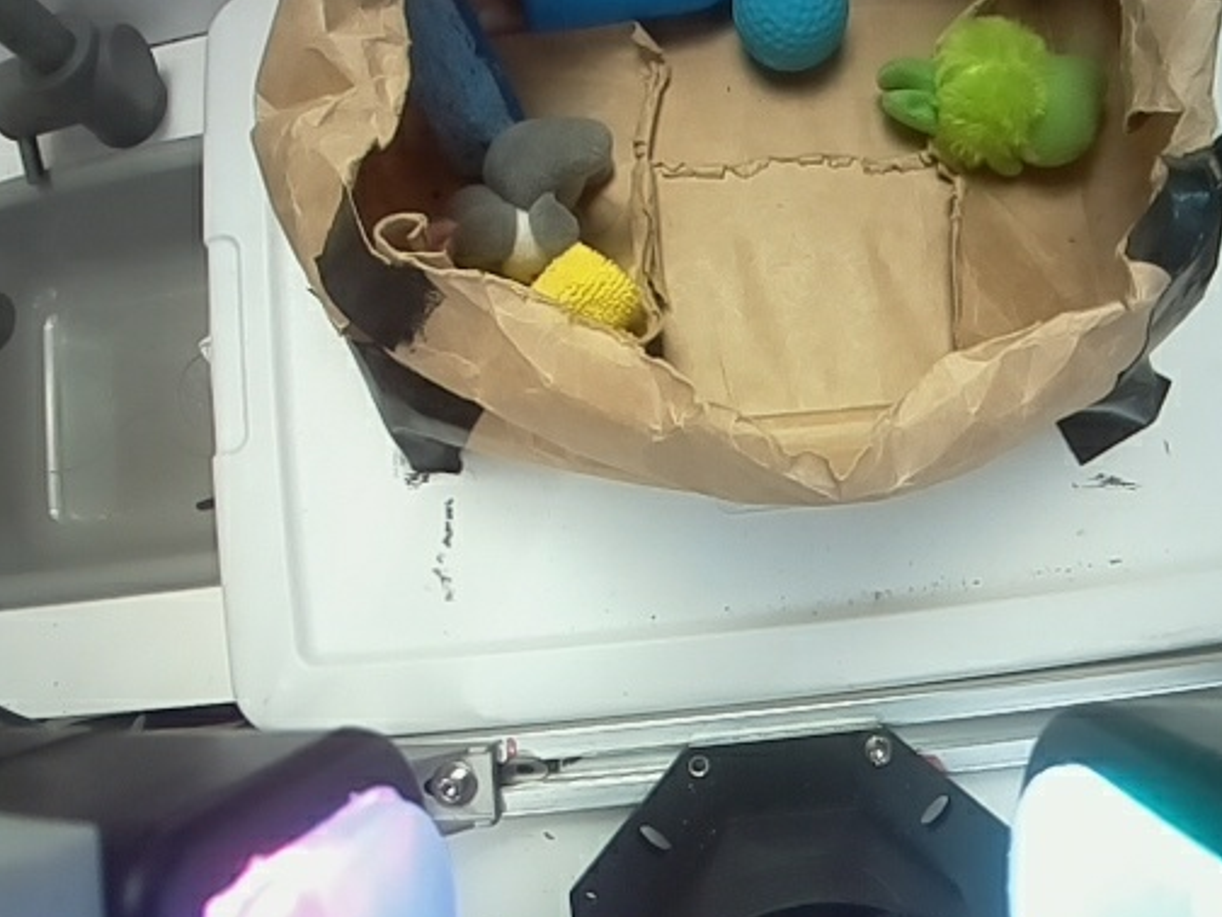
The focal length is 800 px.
The real-world width of the green animal near <997, 98> is close to 2.5 inches.
When the green animal near <997, 98> and the grey sink-like basin near <81, 437> are compared by distance to the camera, the closer is the green animal.
